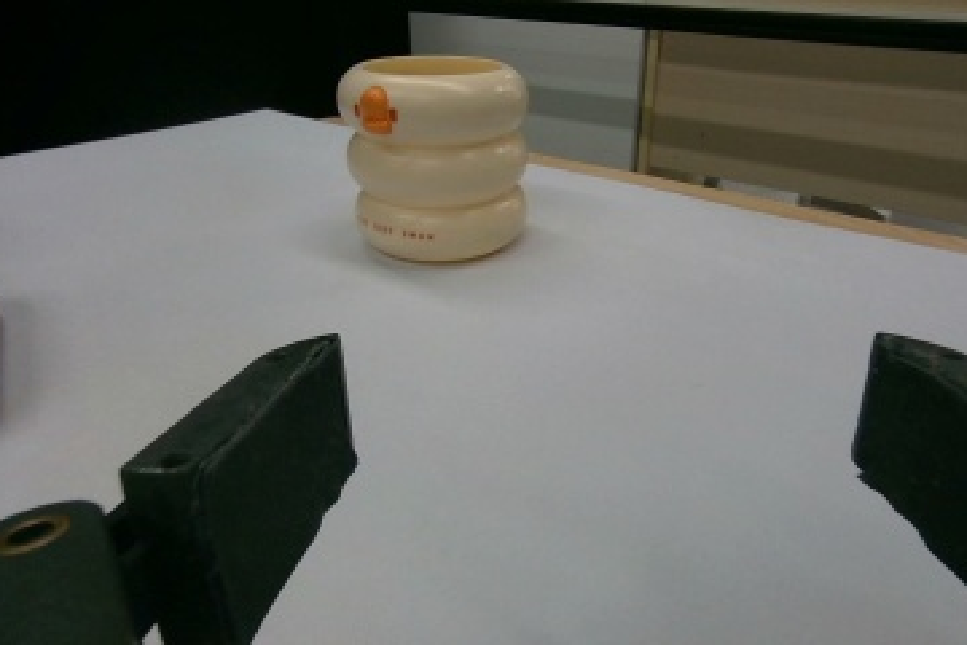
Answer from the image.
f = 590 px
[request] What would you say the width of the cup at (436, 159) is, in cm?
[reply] 9.7
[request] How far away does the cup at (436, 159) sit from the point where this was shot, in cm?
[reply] 29.6
